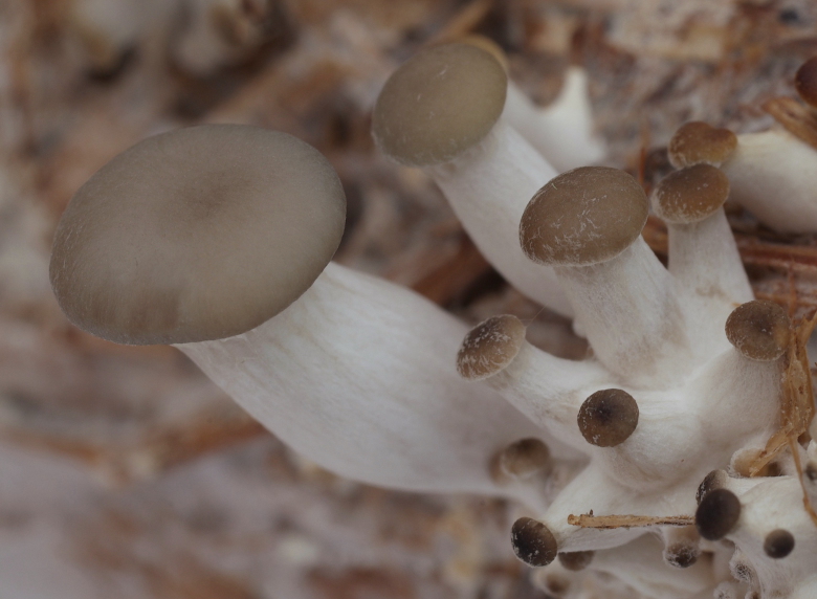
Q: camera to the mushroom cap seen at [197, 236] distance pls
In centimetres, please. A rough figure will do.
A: Measured from the camera, the mushroom cap seen at [197, 236] is 9 centimetres away.
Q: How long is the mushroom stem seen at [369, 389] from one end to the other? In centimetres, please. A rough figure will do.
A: Measured end to end, the mushroom stem seen at [369, 389] is approximately 4 centimetres.
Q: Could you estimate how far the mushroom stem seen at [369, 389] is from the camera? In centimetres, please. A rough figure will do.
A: The z-distance from the camera to the mushroom stem seen at [369, 389] is 10 centimetres.
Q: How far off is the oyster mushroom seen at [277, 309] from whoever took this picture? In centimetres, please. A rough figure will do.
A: From where the picture was taken, the oyster mushroom seen at [277, 309] is about 9 centimetres away.
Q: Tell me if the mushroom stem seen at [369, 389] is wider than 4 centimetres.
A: no
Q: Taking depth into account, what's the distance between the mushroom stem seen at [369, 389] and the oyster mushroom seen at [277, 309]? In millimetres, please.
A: distance from the mushroom stem seen at [369, 389] to the oyster mushroom seen at [277, 309] is roughly 19 millimetres
